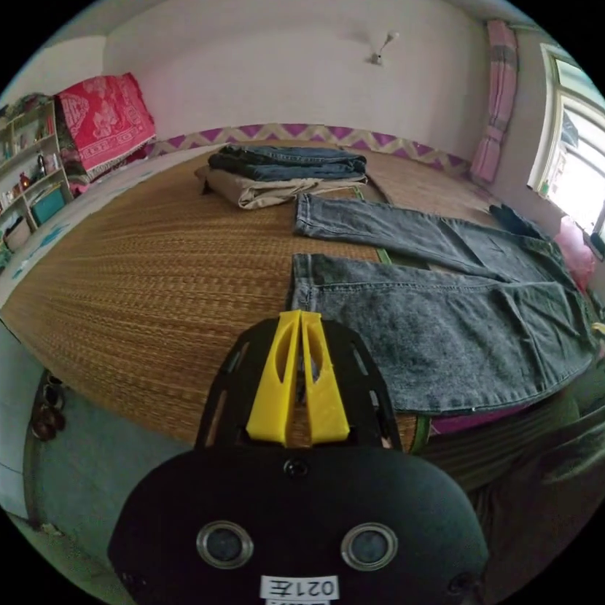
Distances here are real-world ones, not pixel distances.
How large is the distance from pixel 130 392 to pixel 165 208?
0.524m

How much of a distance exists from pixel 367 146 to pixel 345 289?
2201mm

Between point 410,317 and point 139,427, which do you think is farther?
point 410,317

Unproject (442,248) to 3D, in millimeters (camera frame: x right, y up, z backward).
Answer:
(324, 129, -405)

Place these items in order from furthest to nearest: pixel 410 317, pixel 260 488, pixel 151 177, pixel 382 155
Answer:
pixel 382 155 → pixel 151 177 → pixel 410 317 → pixel 260 488

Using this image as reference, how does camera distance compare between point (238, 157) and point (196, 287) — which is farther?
point (238, 157)

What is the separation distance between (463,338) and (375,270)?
6.21 inches

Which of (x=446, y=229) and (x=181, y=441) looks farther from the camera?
(x=446, y=229)

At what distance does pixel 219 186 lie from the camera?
0.457 m

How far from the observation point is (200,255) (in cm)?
31.8

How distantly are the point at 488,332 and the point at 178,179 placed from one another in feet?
3.693

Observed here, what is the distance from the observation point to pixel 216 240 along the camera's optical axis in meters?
0.349

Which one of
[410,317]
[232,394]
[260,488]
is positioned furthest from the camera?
[410,317]

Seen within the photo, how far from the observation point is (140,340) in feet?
0.658

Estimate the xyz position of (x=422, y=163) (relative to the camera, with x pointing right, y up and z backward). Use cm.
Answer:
(119.0, 140.5, -159.4)

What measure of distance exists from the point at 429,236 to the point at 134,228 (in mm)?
741

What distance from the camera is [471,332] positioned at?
23.4 centimetres

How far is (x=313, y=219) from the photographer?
1.277ft

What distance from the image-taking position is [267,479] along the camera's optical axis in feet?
0.136

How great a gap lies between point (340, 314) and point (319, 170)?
1.519 ft

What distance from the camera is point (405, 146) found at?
162.7 cm

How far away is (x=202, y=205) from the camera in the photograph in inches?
18.61

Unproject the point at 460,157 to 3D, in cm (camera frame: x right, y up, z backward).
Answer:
(173.3, 163.8, -154.2)
